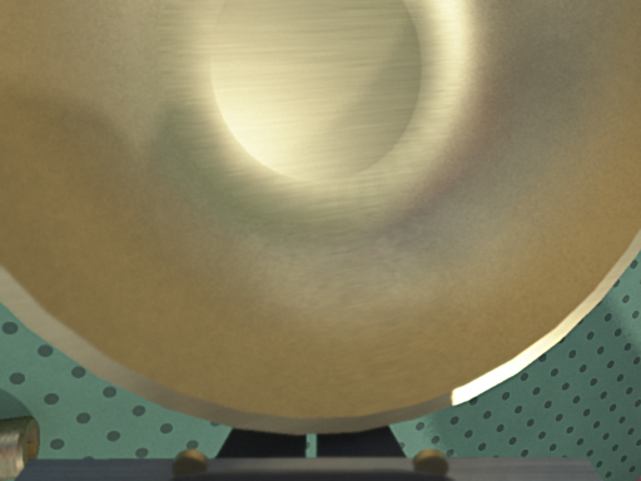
sideways offset of the point at (x=609, y=403) from fingertips: 4.2 inches right
fingertip closer (the point at (x=525, y=56) or the bowl at pixel (x=314, y=194)): the bowl at pixel (x=314, y=194)
tip-to-point at (x=427, y=128) offset: 1.1 inches right / 2.2 inches up / 0.5 inches forward
